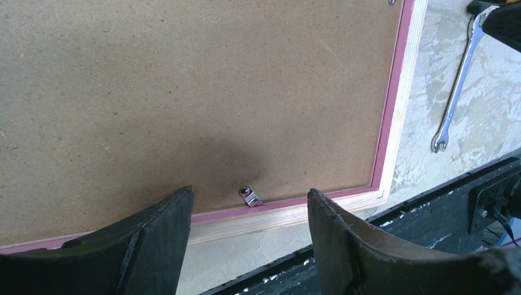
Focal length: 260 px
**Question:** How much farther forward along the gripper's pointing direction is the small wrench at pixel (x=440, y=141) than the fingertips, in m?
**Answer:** Around 0.104 meters

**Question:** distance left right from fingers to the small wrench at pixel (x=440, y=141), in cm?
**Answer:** Right 18.8 centimeters

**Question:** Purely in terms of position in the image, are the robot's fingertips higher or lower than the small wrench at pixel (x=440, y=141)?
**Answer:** Lower

